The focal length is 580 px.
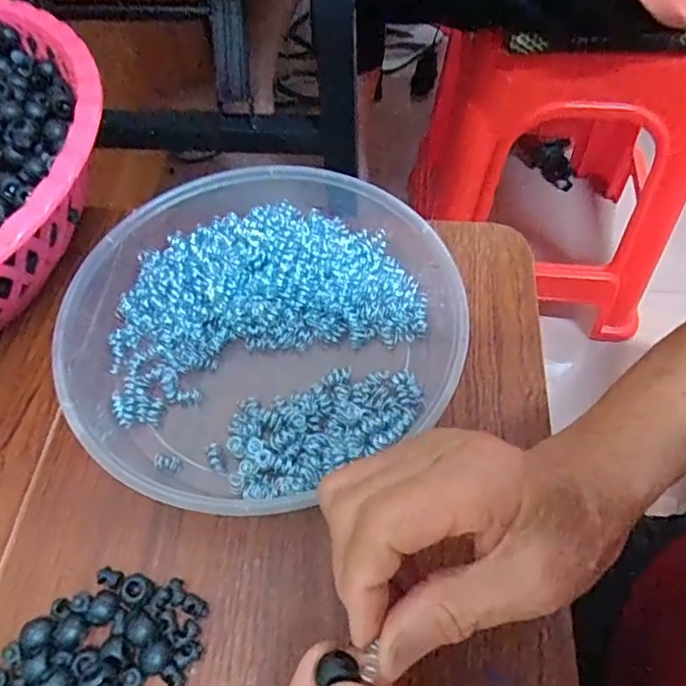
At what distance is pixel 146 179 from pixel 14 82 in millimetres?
205

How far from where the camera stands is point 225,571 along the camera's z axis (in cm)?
29.7

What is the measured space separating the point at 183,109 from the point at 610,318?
0.819m

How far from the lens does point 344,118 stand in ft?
1.673

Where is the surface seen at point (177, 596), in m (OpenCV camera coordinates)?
(-0.081, 0.124, 0.283)

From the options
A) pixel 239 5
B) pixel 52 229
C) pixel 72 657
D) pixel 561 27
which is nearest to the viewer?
pixel 72 657

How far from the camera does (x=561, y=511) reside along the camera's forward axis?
0.641ft

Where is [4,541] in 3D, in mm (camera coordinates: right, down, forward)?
(-180, 105, 307)

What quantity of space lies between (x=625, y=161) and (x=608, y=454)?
1.242 m

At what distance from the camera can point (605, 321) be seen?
1.039 metres

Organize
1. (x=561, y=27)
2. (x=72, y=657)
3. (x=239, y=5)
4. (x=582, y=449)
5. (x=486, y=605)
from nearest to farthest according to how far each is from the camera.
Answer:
(x=486, y=605), (x=582, y=449), (x=72, y=657), (x=239, y=5), (x=561, y=27)

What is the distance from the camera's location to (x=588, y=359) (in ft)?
3.438

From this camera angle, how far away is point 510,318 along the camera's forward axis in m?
0.369

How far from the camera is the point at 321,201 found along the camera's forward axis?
0.396m

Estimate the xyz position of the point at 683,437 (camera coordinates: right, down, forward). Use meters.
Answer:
(0.147, 0.041, 0.250)

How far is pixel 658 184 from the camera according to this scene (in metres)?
0.843

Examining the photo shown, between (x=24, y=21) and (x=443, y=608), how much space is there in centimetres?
44.5

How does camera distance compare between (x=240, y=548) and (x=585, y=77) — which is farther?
(x=585, y=77)

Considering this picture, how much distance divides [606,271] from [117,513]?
0.841 meters

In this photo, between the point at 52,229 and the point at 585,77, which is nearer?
the point at 52,229

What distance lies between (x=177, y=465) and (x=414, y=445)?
6.30 inches

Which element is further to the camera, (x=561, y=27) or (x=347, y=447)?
(x=561, y=27)

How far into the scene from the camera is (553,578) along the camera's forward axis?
18.9 centimetres
